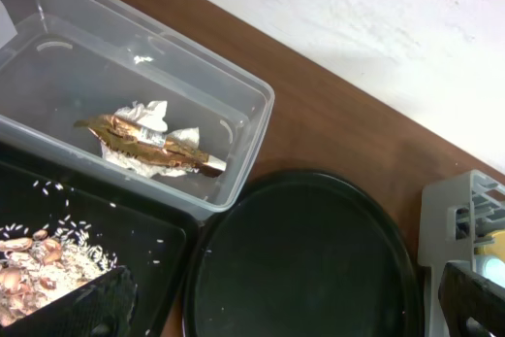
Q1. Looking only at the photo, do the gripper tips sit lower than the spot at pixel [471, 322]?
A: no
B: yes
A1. A

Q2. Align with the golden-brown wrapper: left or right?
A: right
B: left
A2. B

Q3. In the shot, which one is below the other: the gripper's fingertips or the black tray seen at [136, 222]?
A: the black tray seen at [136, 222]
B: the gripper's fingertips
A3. B

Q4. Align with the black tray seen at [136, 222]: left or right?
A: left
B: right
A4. A

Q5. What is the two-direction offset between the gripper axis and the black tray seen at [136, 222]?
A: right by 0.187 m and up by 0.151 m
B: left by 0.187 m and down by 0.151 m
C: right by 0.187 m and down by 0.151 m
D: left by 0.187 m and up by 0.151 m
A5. B

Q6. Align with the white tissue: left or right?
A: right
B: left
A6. B

